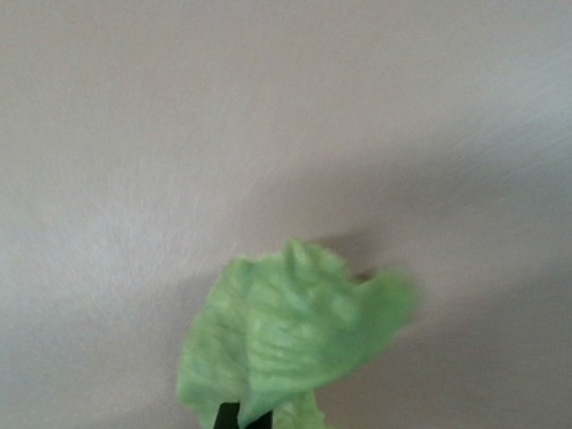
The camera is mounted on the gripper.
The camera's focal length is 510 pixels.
> What depth does the camera see the leaf @ (287, 338) at in inches?
6.0 inches
> Estimate the real-world distance between the leaf @ (287, 338) and the spot at (356, 212). I need it in inches.
2.7 inches
> I'd like to know the distance between the spot at (433, 19) and the spot at (350, 424). I need it in inches.
6.4 inches
